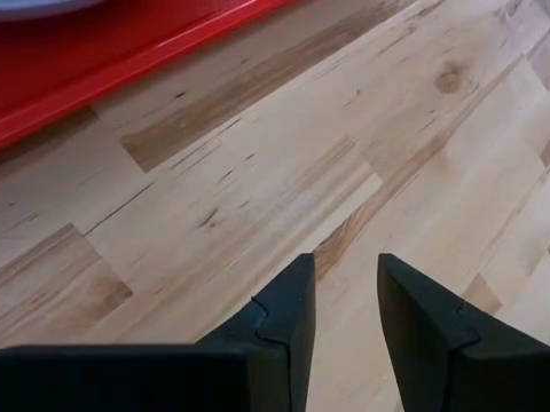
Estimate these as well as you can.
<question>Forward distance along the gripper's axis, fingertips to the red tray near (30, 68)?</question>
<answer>About 3.5 in</answer>
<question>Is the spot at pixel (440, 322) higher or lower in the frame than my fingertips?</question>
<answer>Lower</answer>
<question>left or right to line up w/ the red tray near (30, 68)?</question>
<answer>Left</answer>
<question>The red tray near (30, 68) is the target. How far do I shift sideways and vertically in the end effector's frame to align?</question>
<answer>Left by 5.7 in, then up by 2.3 in</answer>
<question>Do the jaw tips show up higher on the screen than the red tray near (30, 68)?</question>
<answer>No</answer>
